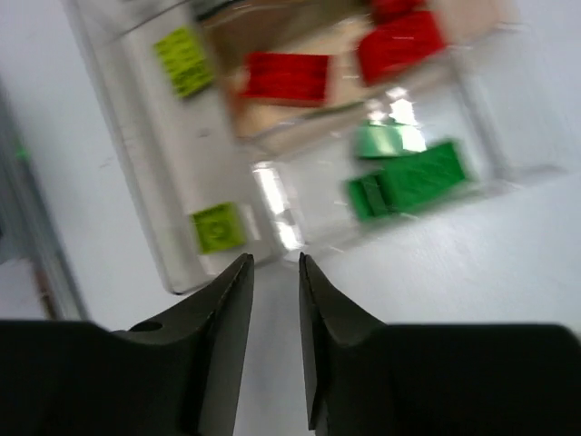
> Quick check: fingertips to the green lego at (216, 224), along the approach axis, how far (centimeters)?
8.2 centimeters
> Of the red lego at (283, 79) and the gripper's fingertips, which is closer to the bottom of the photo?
the gripper's fingertips
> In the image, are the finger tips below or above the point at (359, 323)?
above
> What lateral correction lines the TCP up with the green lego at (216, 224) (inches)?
left by 1.9 inches
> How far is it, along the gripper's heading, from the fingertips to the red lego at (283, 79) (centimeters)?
15.5 centimeters
